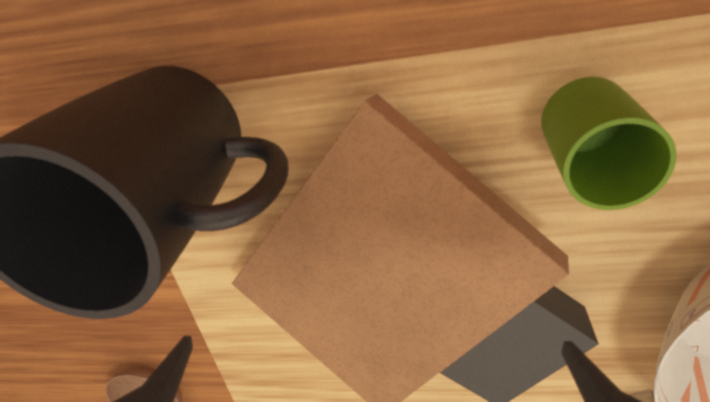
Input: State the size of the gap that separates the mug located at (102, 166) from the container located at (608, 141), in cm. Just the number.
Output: 11.1
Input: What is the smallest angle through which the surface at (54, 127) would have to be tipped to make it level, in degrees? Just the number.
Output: 89
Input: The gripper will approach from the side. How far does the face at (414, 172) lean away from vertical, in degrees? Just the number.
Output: 75
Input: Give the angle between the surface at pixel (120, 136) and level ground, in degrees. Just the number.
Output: 89
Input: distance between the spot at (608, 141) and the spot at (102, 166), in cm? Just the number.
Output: 21.4
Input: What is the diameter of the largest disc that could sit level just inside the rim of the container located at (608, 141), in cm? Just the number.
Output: 3.5
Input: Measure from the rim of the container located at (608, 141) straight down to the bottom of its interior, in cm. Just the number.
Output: 4.8
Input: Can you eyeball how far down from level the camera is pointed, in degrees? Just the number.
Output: 57
